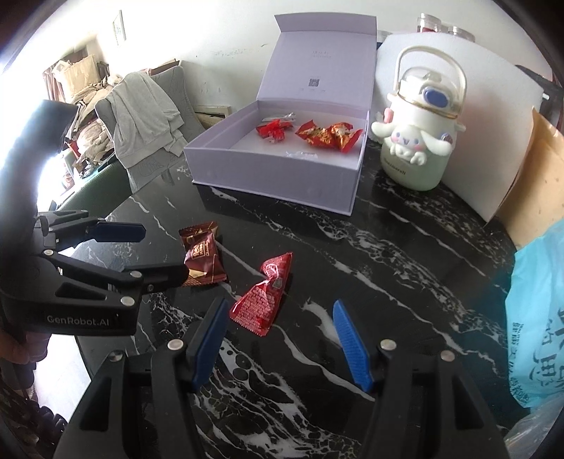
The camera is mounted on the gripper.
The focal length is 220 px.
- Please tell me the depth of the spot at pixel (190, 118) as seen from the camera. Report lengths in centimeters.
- 82.3 centimeters
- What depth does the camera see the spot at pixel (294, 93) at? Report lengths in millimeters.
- 341 millimeters
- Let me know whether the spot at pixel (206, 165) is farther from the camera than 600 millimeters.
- no
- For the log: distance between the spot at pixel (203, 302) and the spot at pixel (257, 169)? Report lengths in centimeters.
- 15.2 centimeters
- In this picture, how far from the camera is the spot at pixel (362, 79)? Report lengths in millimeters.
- 295 millimeters
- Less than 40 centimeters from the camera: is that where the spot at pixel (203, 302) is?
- yes
